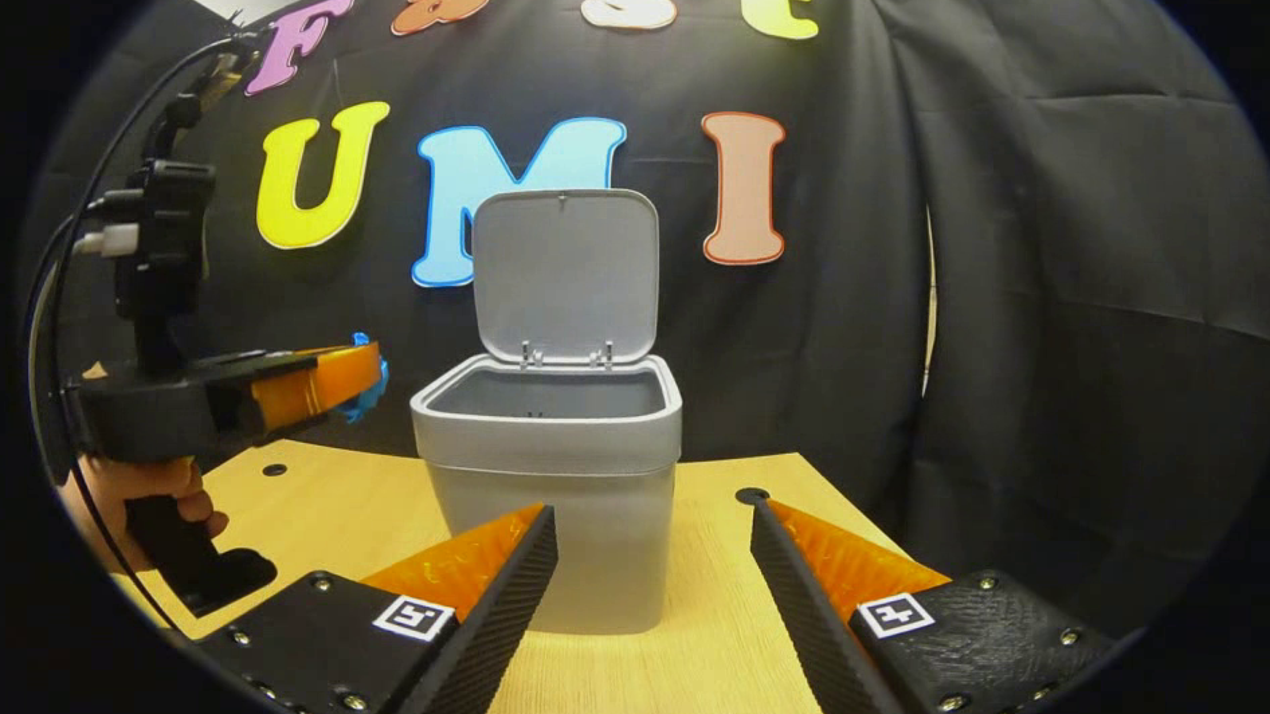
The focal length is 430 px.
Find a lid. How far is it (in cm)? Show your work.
Position in the image: (563, 243)
Endpoints: (474, 276), (658, 276)
Span in pixels = 658 - 474 = 184 px
Actual span: about 18.5 cm
Distance from the camera = focal length * actual span / span in pixels = 430 * 18.5 / 184 = 43.2 cm
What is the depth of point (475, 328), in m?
0.636
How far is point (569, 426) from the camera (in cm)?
23.5
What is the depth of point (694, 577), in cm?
38.8
